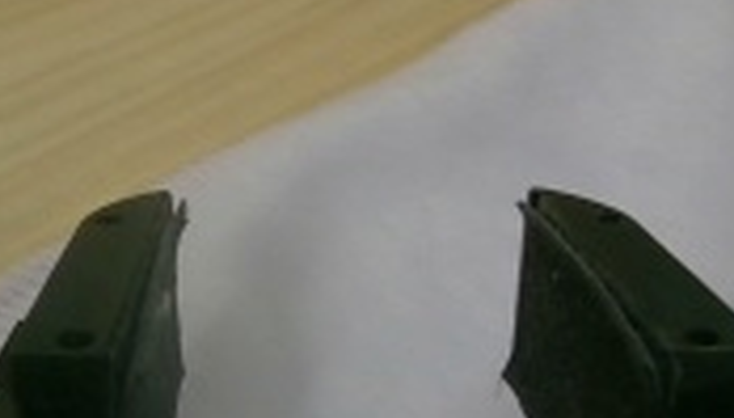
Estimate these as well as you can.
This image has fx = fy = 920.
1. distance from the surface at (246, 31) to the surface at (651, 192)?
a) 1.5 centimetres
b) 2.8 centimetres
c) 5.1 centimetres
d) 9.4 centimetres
d
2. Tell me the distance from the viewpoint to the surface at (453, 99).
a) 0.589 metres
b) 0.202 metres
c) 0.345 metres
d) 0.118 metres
b
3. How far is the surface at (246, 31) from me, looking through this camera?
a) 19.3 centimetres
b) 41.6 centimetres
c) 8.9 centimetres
a
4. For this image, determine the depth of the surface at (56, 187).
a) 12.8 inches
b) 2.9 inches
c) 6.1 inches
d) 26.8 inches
c
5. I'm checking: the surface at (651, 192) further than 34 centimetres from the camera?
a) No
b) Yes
a
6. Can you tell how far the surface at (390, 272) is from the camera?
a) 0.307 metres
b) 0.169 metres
b
